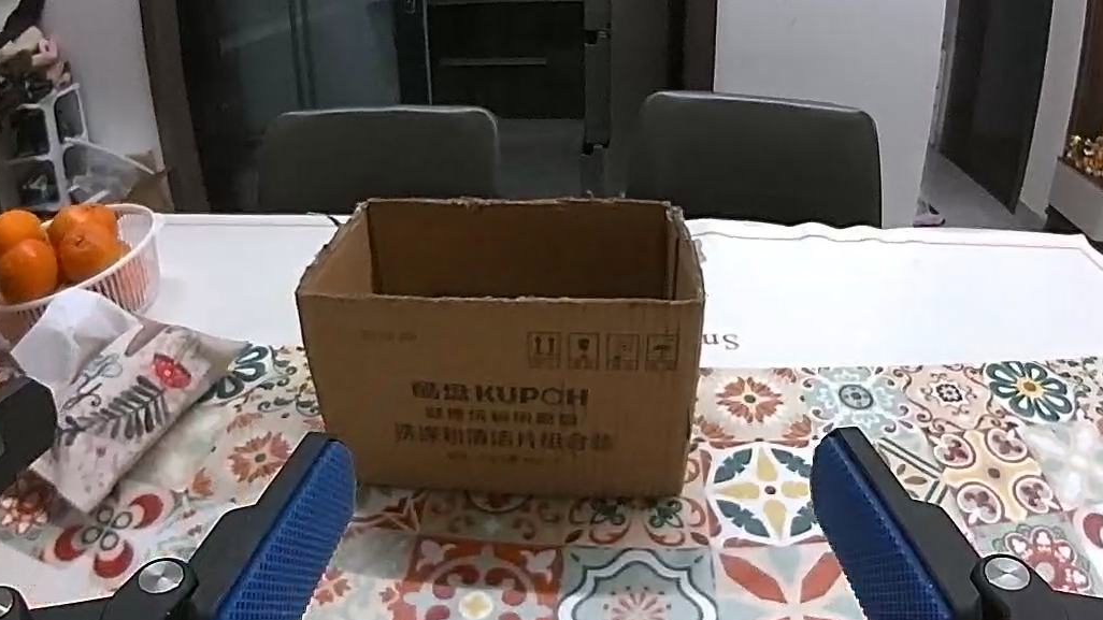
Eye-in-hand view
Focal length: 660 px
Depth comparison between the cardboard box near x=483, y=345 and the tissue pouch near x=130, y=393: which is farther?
tissue pouch
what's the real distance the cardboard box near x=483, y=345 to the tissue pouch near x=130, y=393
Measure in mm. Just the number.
300
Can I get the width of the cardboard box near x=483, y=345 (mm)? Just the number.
221
